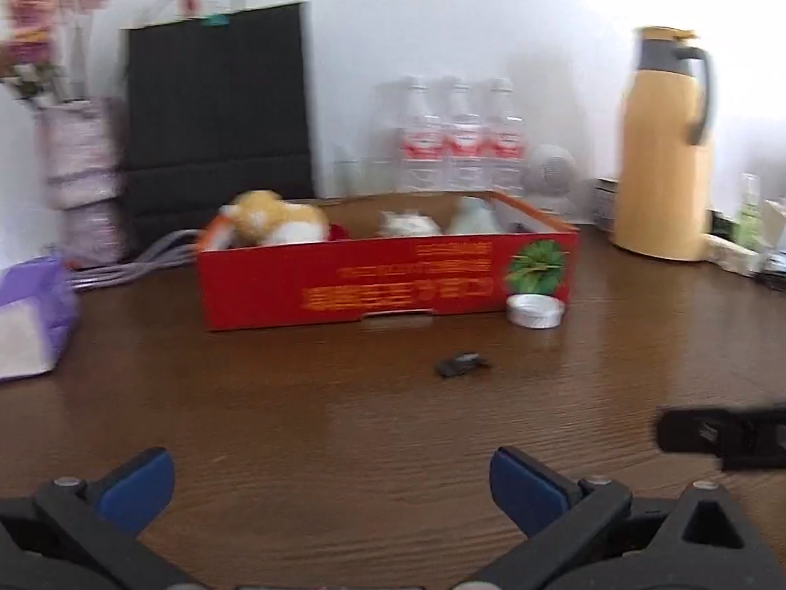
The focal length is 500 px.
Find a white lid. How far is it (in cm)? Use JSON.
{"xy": [530, 310], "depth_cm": 38.1}
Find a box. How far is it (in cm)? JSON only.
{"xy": [367, 274], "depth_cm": 39.6}
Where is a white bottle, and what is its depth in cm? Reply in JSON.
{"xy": [422, 129], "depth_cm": 64.5}
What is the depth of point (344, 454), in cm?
25.9
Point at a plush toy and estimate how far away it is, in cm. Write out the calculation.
Pixel: (263, 219)
Edges: (229, 217), (325, 217)
Apparent span = 325 − 229 = 96 px
Real span ≈ 10.4 cm
Distance = focal length × real span ÷ apparent span = 500 × 10.4 ÷ 96 = 54.2 cm
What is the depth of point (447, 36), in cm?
63.2
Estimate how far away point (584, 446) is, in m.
0.244
